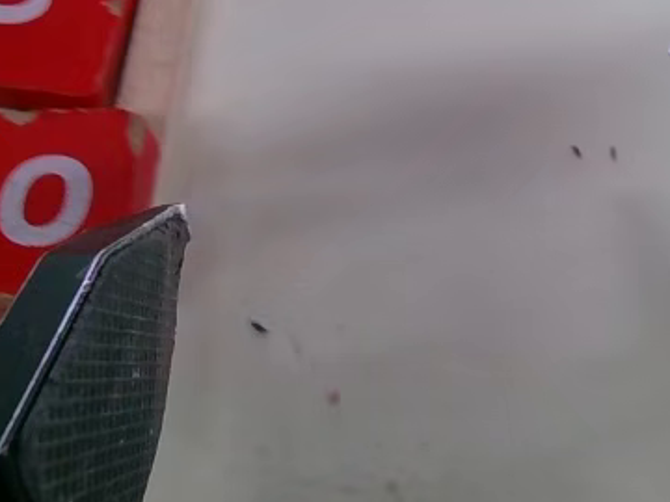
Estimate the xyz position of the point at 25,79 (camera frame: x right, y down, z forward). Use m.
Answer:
(-0.050, -0.028, 0.118)

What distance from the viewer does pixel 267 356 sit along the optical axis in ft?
0.385

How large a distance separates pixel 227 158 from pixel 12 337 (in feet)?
0.208

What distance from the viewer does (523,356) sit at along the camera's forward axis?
12.0 centimetres

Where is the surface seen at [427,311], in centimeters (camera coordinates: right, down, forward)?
(1.5, 1.0, 12.2)

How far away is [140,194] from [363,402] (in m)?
0.048

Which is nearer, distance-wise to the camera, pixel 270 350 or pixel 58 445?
pixel 58 445

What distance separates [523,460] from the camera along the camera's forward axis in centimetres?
11.6

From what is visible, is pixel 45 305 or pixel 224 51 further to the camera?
pixel 224 51

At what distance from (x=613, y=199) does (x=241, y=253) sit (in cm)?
6.6

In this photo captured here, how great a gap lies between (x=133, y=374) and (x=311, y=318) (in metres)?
0.043

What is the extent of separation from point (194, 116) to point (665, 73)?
9.2cm

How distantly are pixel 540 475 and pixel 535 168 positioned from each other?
0.171 feet

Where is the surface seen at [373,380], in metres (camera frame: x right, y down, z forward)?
(0.006, 0.020, 0.118)

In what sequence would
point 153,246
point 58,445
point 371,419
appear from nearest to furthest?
point 58,445 → point 153,246 → point 371,419

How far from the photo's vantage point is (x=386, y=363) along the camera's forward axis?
0.119 m

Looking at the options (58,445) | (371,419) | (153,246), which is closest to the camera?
(58,445)

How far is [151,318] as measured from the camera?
0.286 feet

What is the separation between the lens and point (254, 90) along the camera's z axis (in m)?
0.129

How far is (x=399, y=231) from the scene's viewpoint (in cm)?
12.5

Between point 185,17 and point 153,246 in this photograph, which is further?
point 185,17

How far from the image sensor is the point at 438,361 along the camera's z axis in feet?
0.393

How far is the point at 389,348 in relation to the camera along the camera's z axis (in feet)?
0.393
